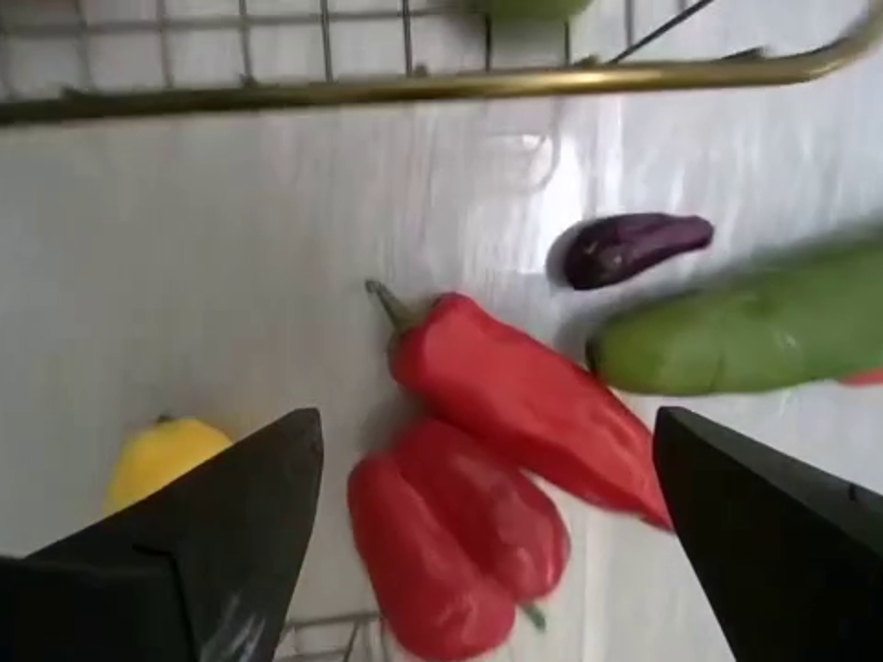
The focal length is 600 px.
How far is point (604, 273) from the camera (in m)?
0.21
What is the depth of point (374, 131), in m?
0.22
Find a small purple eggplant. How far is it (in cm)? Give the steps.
Pixel: (630, 247)
Edges: (563, 269), (691, 217)
Span in pixels = √((691 - 563)² + (269 - 217)²) = 138 px
True span ≈ 5.0 cm
Depth = focal length · true span / span in pixels = 600 · 5.0 / 138 = 21.7 cm
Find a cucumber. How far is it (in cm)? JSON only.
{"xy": [812, 302], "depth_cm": 19.8}
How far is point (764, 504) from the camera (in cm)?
7.5
